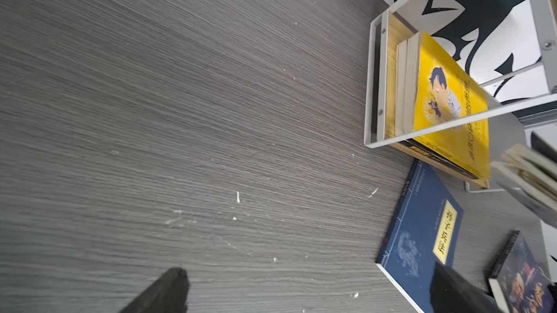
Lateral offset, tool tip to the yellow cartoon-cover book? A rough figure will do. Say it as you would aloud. right: two hundred seven millimetres
